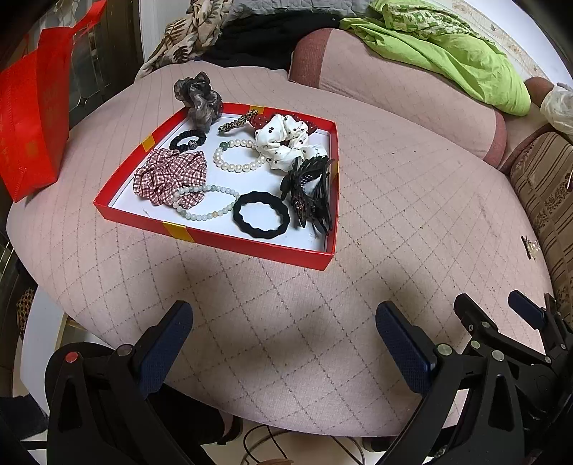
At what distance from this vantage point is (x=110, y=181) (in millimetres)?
198

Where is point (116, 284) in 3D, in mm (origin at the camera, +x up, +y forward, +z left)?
(-45, 168, 166)

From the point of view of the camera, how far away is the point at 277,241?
211 mm

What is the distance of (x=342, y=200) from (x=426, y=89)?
21.91 inches

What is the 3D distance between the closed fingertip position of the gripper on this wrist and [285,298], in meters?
0.057

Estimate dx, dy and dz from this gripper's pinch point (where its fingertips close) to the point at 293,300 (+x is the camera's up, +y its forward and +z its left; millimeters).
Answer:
(-18, 55, -8)

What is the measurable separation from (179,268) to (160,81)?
0.659 metres

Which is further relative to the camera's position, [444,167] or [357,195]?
[444,167]

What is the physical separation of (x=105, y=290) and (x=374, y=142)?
1.536 ft

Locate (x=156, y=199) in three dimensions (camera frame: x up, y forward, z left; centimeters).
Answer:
(4.3, 20.4, 13.7)

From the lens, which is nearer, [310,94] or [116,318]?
[116,318]

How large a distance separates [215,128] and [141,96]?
1.215ft

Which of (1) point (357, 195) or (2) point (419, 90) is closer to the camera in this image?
(1) point (357, 195)

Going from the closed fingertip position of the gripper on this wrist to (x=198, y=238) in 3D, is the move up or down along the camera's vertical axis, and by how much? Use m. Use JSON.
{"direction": "up", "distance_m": 0.036}

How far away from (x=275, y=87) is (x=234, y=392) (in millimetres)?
621

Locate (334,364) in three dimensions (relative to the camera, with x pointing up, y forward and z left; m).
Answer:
(-0.105, 0.161, -0.041)

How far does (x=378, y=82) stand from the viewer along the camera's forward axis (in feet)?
1.562

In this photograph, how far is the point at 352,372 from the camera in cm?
15.8

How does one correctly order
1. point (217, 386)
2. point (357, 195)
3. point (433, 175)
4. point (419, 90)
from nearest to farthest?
1. point (217, 386)
2. point (357, 195)
3. point (433, 175)
4. point (419, 90)

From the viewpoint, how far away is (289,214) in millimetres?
230

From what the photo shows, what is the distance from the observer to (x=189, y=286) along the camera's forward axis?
17.9 cm

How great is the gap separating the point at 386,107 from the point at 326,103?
23.3 cm

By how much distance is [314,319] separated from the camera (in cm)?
17.9

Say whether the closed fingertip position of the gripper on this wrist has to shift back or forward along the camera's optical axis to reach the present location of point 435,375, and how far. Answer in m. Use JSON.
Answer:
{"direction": "back", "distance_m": 0.078}

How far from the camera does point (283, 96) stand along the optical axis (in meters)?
0.438

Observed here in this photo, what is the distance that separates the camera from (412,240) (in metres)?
0.245

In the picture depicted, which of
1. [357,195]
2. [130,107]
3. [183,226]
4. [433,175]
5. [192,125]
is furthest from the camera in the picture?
[130,107]
